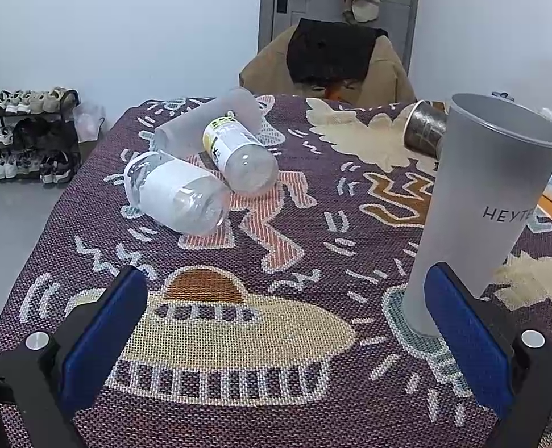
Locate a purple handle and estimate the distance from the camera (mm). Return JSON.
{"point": null, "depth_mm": null}
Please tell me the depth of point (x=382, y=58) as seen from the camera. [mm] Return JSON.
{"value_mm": 962}
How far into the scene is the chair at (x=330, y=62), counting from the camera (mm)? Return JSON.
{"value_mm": 1039}
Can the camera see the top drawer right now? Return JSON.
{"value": false}
